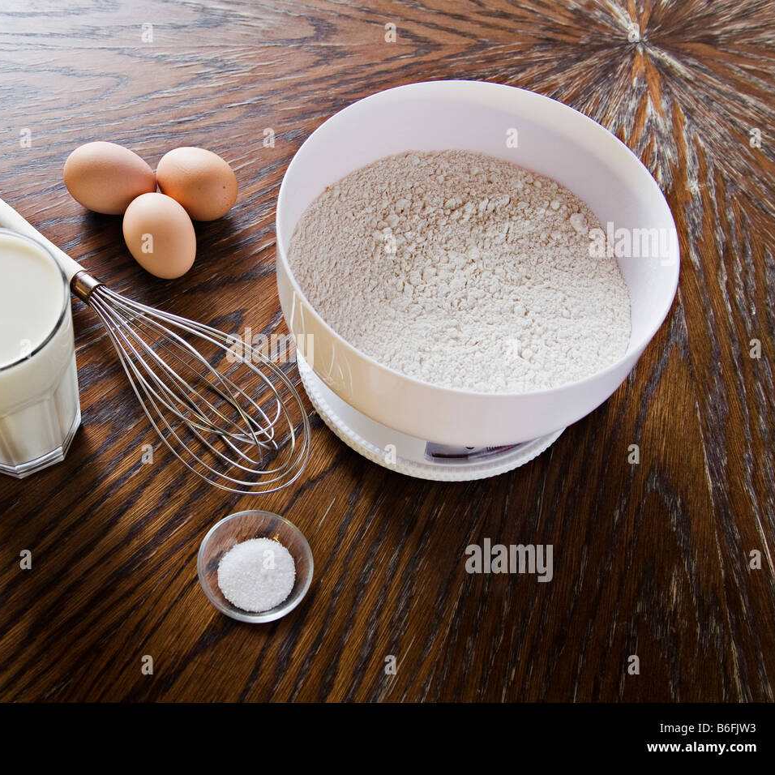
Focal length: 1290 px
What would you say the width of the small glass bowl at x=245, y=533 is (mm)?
Maybe 65 mm.
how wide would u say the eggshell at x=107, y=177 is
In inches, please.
About 1.7 in across.
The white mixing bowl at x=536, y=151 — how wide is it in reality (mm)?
The white mixing bowl at x=536, y=151: about 225 mm.
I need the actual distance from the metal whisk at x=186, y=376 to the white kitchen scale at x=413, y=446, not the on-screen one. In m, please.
Around 0.142 m.
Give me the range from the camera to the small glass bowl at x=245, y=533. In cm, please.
About 72.3 cm.
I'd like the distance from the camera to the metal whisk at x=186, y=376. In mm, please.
772 mm from the camera.
